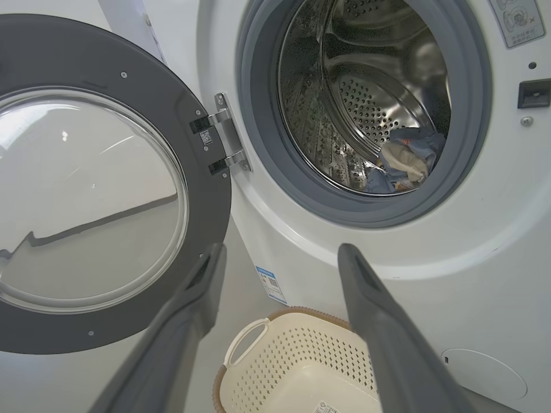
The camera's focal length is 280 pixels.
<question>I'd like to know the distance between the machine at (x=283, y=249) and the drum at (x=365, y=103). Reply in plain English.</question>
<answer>Somewhere around 33.6 cm.</answer>
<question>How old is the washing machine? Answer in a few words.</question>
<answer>Can't tell from the photo.</answer>
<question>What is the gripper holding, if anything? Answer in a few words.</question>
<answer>Nothing, it's open and empty.</answer>
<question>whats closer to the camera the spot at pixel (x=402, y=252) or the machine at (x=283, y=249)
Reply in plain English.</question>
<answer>the spot at pixel (x=402, y=252)</answer>
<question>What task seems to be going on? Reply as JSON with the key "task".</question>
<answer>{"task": "moving laundry between a washing machine and a basket"}</answer>
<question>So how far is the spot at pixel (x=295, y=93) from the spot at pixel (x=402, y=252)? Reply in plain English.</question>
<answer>The distance is about 32.6 cm.</answer>
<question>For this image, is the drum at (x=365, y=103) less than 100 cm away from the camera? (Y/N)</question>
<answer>Y</answer>
